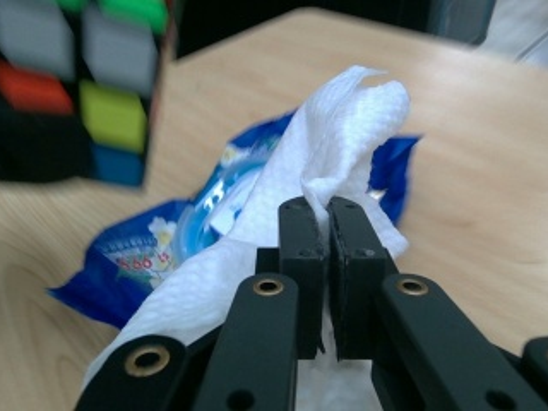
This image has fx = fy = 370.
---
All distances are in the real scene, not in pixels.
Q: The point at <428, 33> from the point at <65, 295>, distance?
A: 143.9 centimetres.
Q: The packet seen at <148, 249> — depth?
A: 20.1 centimetres.
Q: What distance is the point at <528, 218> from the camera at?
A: 23.1 centimetres.
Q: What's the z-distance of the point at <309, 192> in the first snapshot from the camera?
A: 10.7 centimetres.
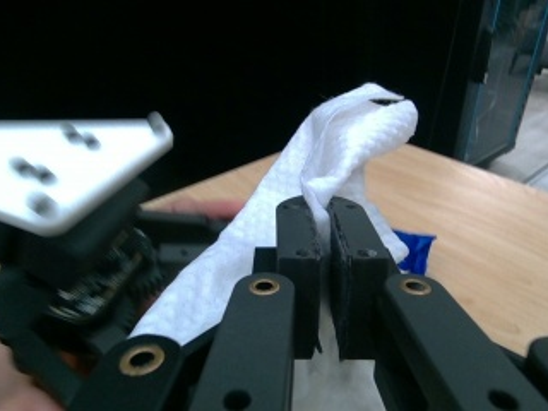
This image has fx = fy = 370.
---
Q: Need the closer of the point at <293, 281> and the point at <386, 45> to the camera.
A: The point at <293, 281>.
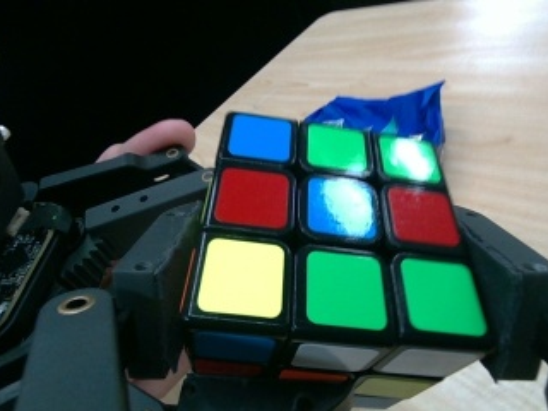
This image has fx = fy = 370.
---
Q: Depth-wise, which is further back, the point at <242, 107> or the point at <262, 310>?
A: The point at <242, 107>.
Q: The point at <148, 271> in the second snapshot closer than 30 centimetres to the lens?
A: Yes.
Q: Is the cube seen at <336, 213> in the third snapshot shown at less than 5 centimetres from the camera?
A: No.
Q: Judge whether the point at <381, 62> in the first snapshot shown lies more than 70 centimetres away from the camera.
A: No.
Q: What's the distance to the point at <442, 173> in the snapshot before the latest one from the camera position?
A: 52.5 centimetres.
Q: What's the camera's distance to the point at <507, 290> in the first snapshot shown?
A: 19.9 centimetres.
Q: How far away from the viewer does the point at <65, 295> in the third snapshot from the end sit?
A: 17.7 centimetres.
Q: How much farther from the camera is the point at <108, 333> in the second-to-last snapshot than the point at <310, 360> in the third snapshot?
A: 6.4 centimetres.
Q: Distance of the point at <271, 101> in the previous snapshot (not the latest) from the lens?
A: 127.5 centimetres.
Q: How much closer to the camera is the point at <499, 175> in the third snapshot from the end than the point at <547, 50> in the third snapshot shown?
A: 4.9 centimetres.
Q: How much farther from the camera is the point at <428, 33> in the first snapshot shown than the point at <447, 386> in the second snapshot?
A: 124.1 centimetres.
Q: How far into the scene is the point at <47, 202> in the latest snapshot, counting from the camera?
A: 12.3 centimetres.
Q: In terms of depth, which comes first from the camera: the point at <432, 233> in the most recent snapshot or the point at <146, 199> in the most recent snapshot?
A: The point at <432, 233> in the most recent snapshot.
